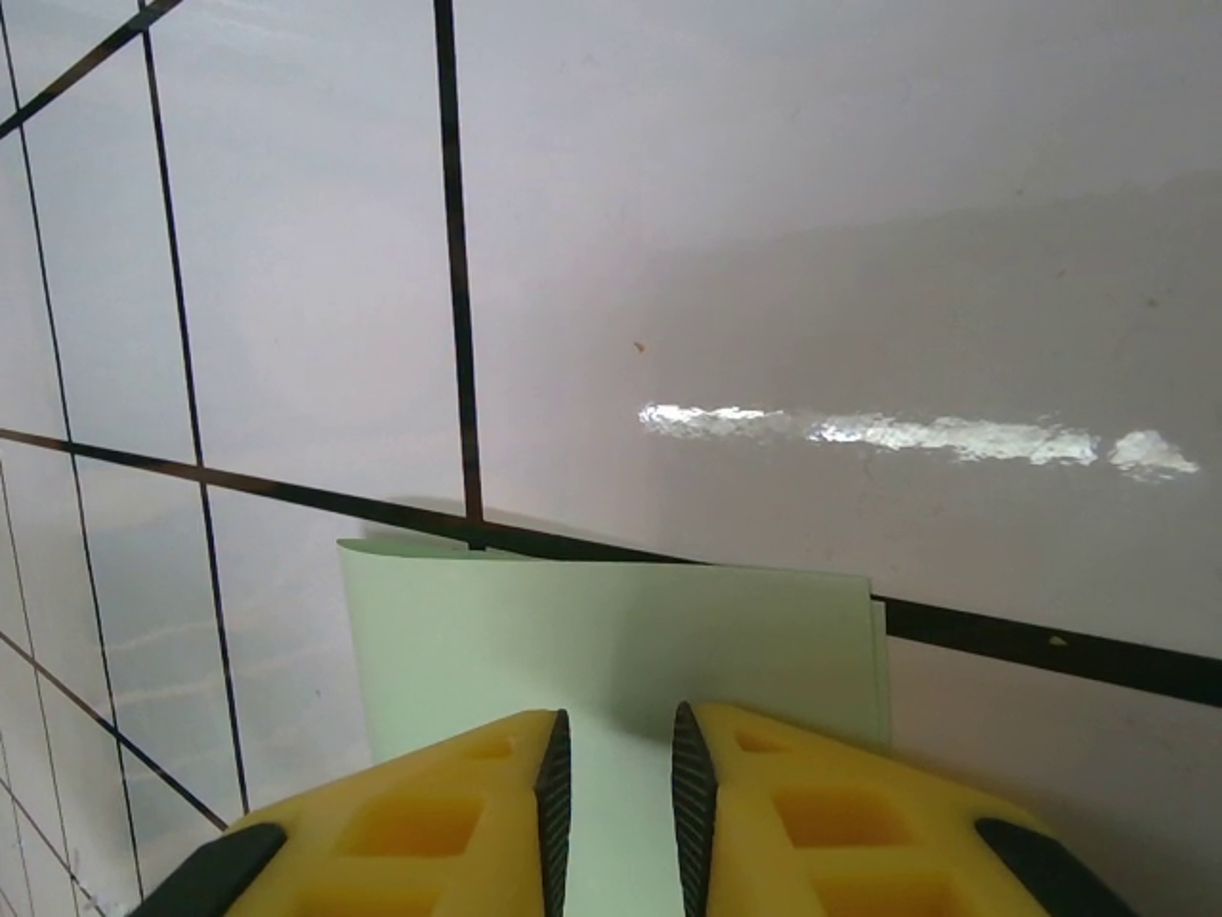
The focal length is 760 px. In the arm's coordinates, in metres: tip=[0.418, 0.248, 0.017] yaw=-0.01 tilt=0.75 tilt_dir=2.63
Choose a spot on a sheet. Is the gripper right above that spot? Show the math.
Sheet: at (611, 619)
Going straight down, the gripper lands at: (655, 727)
Gap right in the image ≈ -0.007 m
Gap up in the image ≈ 0.013 m
Image right, in the arm's axes = (cos(yaw), sin(yaw)) = (cos(-0.01), sin(-0.01)) = (1.000, -0.010)
Image up, in the arm's axes = (-sin(yaw), cos(yaw)) = (0.010, 1.000)
Move = gap right · image right + gap up · image up = -0.007 · (1.000, -0.010) + 0.013 · (0.010, 1.000) = (-0.007, 0.013) m
Target = tip + move = (0.418, 0.248) + (-0.007, 0.013) = (0.411, 0.261) m
Distance to move = √((-0.007)² + 0.013²) = 0.015 m
Lined up (within 0.02 m)? 0.015 < 0.02, so yes
